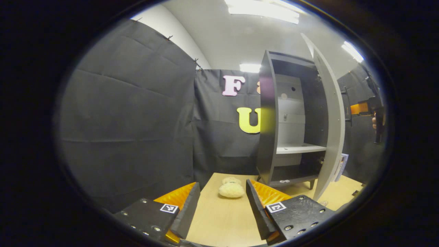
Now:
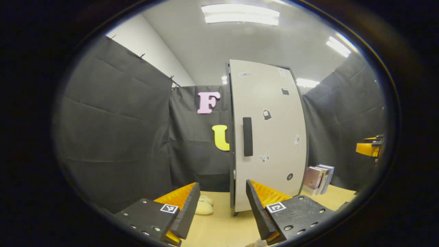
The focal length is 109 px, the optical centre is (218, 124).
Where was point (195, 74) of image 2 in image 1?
[214, 60]
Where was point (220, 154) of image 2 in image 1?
[243, 136]
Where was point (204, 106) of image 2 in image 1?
[229, 89]
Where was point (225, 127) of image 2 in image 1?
[250, 110]
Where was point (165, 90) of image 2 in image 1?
[191, 71]
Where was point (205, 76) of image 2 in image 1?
[223, 62]
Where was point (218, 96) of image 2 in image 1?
[243, 80]
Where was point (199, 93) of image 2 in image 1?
[224, 76]
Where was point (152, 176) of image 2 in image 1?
[173, 156]
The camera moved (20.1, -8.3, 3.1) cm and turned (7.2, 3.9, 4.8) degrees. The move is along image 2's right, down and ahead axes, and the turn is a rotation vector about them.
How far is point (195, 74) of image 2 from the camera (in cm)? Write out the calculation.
Match in image 1: (214, 60)
Lens distortion: too large to triangulate
Depth ≈ 324.9 cm
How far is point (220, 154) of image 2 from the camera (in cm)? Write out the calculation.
Match in image 1: (243, 136)
Lens distortion: too large to triangulate
Depth ≈ 109.0 cm
